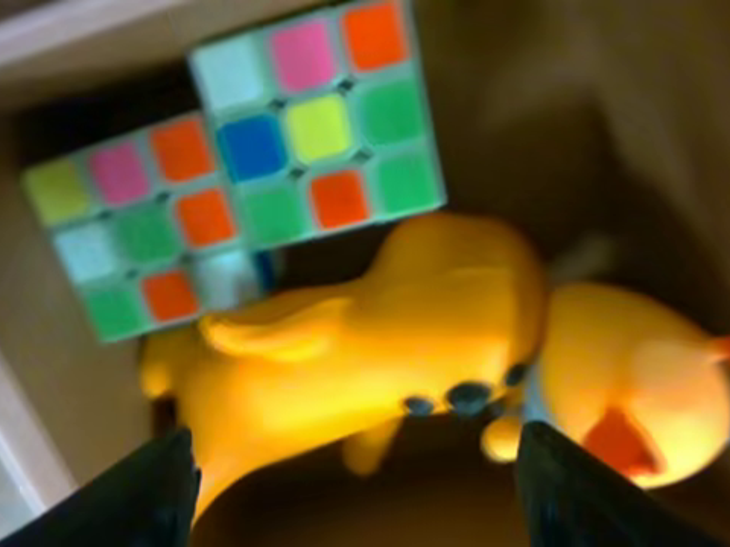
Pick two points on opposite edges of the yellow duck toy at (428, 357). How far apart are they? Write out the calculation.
Actual size ≈ 17.1 cm
Edges: (141, 377), (709, 338)
Size in pixels = √((709 − 141)² + (377 − 338)²) = 569 px
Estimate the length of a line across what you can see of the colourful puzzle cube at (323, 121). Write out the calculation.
Actual size ≈ 5.8 cm
Edges: (217, 147), (425, 97)
Size in pixels = √((425 − 217)² + (147 − 97)²) = 214 px
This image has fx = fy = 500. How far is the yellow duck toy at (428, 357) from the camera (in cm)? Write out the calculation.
Depth = focal length × actual size / size in pixels = 500 × 17.1 / 569 = 15.0 cm
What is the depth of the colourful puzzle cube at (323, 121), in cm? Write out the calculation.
Depth = focal length × actual size / size in pixels = 500 × 5.8 / 214 = 13.6 cm
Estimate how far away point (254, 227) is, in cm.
14.1
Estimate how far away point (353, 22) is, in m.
0.124
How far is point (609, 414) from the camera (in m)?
0.119
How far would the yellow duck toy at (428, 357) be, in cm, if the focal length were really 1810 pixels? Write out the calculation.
Depth = focal length × actual size / size in pixels = 1810 × 17.1 / 569 = 54.4 cm
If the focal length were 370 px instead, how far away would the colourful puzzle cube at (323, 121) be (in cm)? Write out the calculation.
Depth = focal length × actual size / size in pixels = 370 × 5.8 / 214 = 10.0 cm
